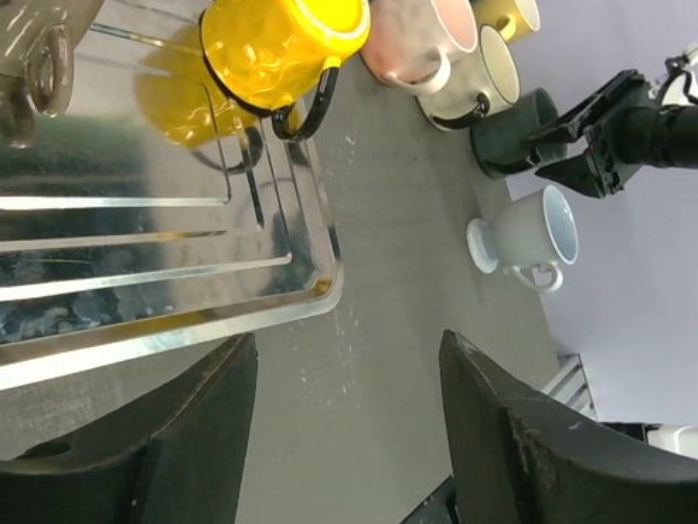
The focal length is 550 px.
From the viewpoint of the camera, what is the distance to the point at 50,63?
0.257 meters

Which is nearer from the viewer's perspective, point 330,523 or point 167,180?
point 167,180

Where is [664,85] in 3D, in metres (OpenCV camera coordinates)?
(0.326, -0.182, 0.573)

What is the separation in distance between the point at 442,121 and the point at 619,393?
46.5 centimetres

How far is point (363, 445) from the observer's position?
412mm

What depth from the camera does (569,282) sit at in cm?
77.6

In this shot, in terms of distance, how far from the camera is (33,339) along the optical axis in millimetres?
257

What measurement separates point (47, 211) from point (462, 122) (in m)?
0.411

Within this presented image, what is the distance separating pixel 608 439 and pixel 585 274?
0.742 metres

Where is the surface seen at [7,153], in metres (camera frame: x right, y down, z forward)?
(-0.169, -0.054, 0.270)

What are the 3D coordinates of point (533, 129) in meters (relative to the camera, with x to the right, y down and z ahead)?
(0.206, -0.148, 0.624)

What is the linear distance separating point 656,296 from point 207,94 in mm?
618

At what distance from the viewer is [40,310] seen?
0.861ft

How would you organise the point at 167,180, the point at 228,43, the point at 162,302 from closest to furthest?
the point at 162,302
the point at 167,180
the point at 228,43

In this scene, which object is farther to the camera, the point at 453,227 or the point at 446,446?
the point at 453,227

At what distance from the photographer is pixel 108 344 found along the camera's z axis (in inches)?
10.94

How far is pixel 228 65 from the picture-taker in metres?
0.373

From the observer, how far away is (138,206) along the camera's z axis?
317mm

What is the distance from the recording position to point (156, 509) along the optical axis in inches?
2.88

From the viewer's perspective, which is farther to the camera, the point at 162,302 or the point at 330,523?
the point at 330,523

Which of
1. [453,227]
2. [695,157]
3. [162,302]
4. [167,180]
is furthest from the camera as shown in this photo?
[453,227]

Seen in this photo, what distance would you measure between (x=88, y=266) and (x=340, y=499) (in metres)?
0.229

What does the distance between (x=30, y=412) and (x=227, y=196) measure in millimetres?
178
